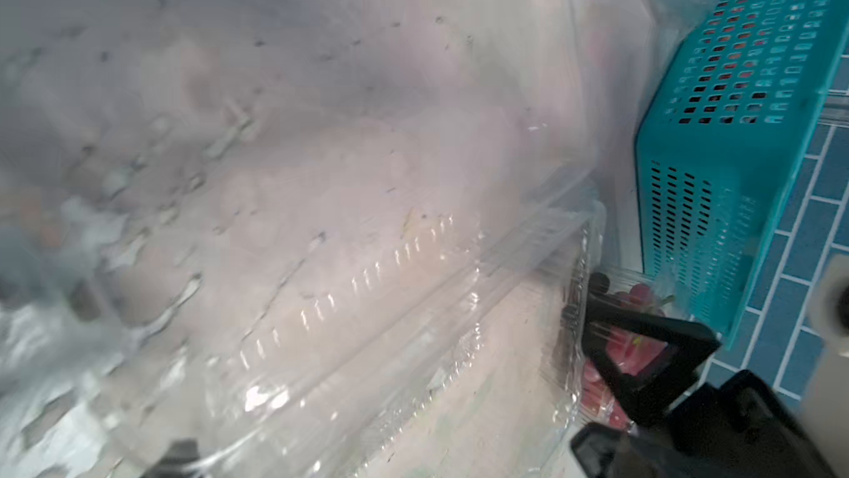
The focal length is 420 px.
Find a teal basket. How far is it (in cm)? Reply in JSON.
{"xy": [738, 102], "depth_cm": 31.0}
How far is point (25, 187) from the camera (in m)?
0.085
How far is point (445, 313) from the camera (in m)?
0.214
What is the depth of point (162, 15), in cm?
9.3
